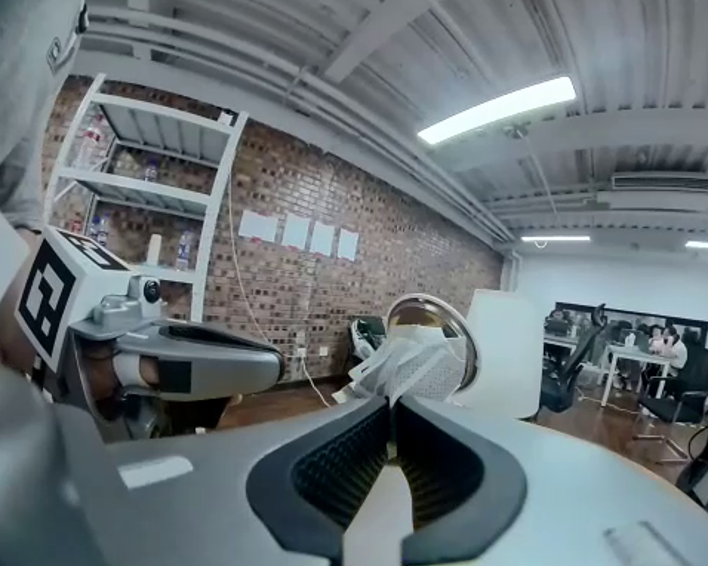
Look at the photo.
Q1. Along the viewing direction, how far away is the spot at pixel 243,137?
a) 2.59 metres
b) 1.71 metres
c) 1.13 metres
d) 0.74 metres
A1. b)

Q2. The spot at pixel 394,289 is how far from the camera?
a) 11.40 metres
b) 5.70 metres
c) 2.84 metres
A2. c)

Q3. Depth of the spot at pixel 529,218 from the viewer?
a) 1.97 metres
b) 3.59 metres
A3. b)

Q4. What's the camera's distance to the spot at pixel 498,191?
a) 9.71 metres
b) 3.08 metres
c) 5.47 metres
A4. b)

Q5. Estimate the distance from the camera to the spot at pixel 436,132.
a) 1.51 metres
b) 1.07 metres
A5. a)

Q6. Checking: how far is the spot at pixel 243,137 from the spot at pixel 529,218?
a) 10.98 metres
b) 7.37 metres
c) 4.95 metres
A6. c)

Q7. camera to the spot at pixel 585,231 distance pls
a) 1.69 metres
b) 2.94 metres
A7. b)

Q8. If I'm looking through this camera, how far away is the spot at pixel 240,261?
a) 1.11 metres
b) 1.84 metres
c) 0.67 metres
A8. b)

